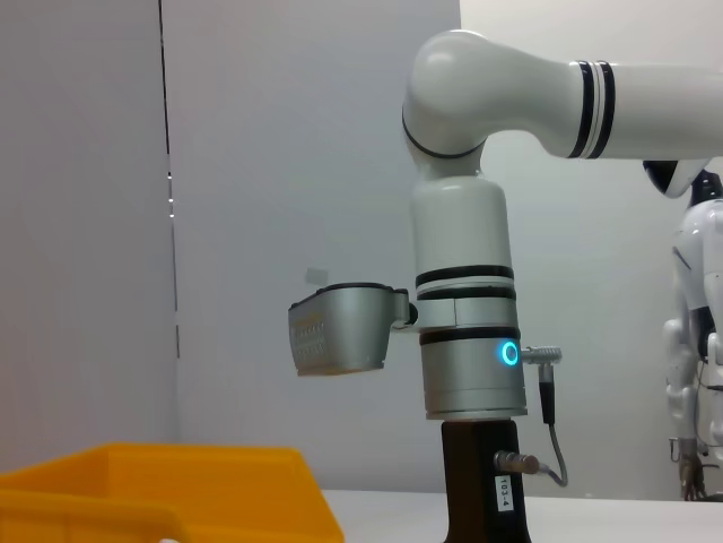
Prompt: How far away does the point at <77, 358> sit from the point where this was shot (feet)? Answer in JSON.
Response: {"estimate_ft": 2}

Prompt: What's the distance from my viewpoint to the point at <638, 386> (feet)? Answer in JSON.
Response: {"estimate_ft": 8}

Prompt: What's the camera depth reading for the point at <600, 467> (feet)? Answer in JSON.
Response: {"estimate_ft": 8}

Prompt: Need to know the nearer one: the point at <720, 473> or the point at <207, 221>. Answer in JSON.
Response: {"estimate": "point at <207, 221>"}

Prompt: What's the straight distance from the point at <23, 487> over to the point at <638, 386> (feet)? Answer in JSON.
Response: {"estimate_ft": 7}

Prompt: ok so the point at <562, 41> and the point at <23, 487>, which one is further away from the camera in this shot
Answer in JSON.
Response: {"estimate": "point at <562, 41>"}

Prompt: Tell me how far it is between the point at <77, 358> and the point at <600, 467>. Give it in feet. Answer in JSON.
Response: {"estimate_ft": 7}

